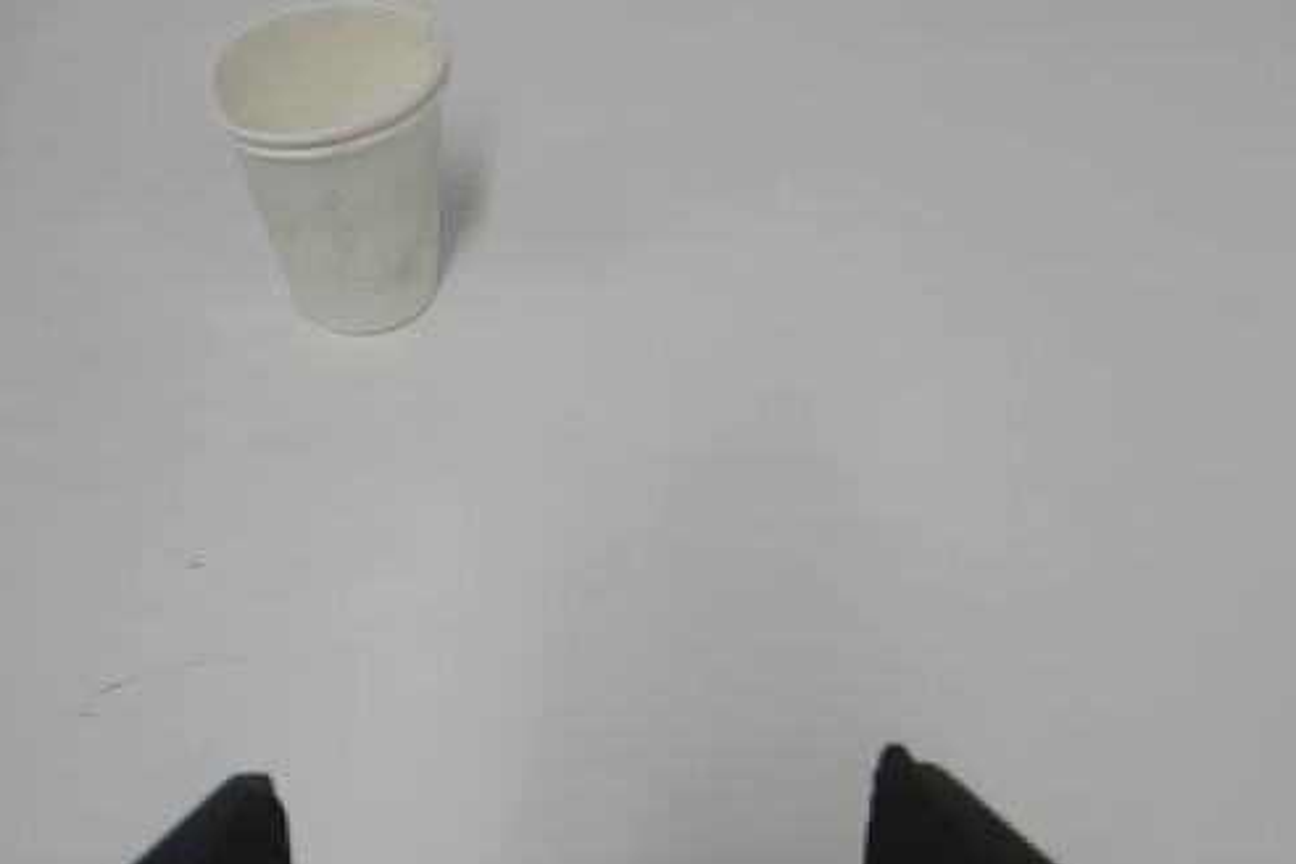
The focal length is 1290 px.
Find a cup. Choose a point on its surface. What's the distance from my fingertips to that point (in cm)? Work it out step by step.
Where the fingertips would meet: at (578, 855), depth ~ 12.1 cm
Cup: at (330, 90), depth ~ 43.3 cm
Forward = object depth - fingertip depth = 43.3 - 12.1 = 31.2 cm
Right of the fingertips ~ -8.6 cm
Down from the fingertips ~ -19.0 cm
Straight-line distance = sqrt(forward**2 + right**2 + down**2) = sqrt(31.2**2 + (-8.6)**2 + (-19.0)**2) = 37.5 cm
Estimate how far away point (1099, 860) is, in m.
0.353
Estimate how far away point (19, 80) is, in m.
0.532
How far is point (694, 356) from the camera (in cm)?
45.5
